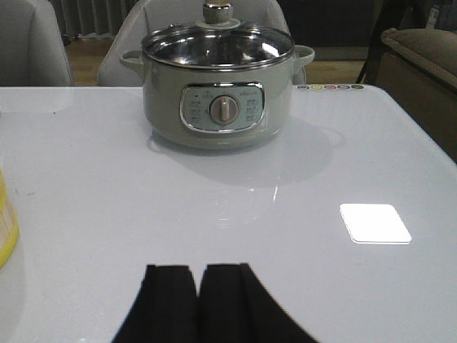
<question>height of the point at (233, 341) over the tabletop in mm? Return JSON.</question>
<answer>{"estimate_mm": 243}</answer>
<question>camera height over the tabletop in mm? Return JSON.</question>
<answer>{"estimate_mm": 319}</answer>
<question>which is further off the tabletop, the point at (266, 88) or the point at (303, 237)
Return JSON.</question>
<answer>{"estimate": "point at (266, 88)"}</answer>
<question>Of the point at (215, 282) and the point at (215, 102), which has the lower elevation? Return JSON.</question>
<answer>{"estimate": "point at (215, 102)"}</answer>
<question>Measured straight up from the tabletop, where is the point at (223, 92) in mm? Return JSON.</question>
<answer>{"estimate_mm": 110}</answer>
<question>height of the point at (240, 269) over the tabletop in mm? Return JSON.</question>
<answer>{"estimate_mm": 236}</answer>
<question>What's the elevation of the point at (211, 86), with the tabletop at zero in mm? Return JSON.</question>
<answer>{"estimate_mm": 118}</answer>
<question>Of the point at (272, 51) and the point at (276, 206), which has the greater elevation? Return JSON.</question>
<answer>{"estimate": "point at (272, 51)"}</answer>
